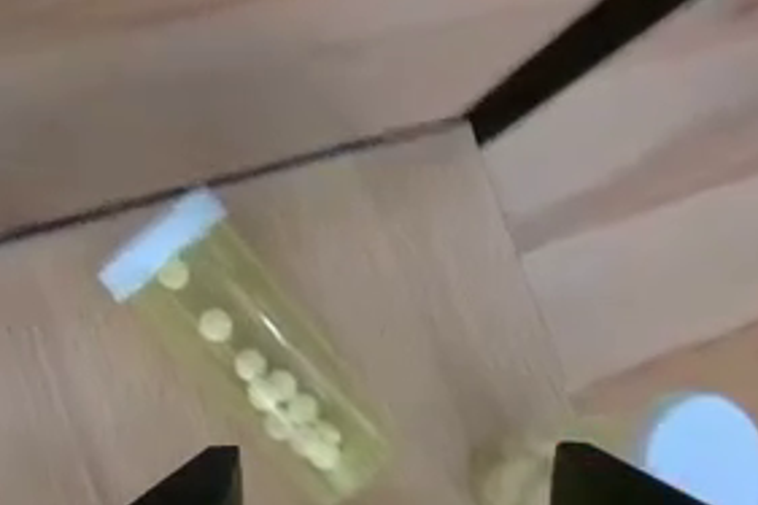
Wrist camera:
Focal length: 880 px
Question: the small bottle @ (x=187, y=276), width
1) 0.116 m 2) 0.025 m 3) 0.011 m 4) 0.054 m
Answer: 2) 0.025 m

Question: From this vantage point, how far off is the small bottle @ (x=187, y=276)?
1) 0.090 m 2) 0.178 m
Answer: 2) 0.178 m

